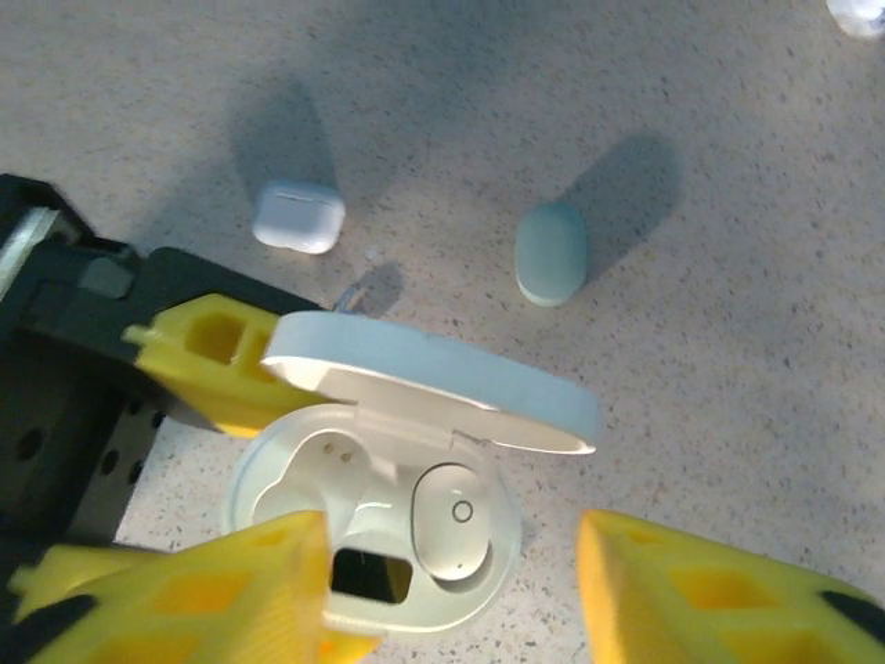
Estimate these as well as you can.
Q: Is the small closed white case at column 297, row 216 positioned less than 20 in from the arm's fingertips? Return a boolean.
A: true
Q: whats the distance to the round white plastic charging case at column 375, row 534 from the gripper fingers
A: about 0.7 in
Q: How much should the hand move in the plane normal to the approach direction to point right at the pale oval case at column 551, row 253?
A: 2.3 in right; 0.8 in down
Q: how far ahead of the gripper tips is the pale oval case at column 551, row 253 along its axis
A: about 9.0 in
